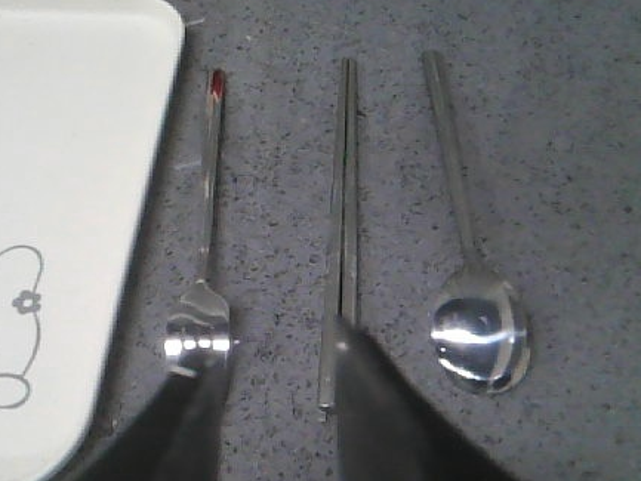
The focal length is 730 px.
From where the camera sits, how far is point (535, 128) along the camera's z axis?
350mm

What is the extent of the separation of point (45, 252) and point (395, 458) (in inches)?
9.83

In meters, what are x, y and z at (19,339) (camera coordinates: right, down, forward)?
(-0.119, 0.039, 0.285)

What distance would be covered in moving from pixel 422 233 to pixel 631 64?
0.151 m

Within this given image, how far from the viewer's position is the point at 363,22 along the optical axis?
39.2cm

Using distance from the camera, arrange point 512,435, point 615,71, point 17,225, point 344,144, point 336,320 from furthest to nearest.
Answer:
point 615,71, point 344,144, point 17,225, point 336,320, point 512,435

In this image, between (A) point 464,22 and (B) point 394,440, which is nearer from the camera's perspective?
(B) point 394,440

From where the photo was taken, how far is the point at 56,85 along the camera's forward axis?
1.191ft

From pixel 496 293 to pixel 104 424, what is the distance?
0.523 feet

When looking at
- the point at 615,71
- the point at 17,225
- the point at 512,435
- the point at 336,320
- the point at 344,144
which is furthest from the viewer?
the point at 615,71

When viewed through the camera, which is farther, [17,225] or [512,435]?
[17,225]

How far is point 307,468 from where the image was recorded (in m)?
0.261

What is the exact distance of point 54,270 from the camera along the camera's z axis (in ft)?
0.993

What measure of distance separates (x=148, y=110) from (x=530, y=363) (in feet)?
0.683

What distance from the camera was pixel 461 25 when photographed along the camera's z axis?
39.0 cm

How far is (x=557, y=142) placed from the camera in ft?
1.131

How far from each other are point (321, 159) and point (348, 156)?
12 millimetres

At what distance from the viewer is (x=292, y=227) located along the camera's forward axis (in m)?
0.317

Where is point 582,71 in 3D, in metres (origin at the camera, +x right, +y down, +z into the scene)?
(0.130, -0.084, 0.370)

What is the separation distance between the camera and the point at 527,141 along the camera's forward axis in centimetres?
34.5

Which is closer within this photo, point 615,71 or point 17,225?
point 17,225

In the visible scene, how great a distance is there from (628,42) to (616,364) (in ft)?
0.604

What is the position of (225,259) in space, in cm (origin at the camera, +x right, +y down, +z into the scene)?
(-4.0, 0.8, 30.8)
